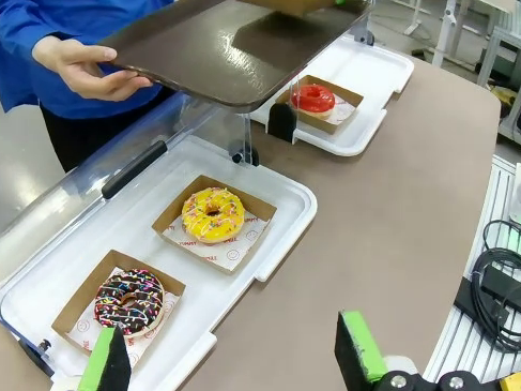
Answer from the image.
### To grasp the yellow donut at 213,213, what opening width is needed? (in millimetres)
92 millimetres.

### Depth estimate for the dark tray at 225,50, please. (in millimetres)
474 millimetres.

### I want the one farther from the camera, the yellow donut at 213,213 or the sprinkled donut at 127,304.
The yellow donut.

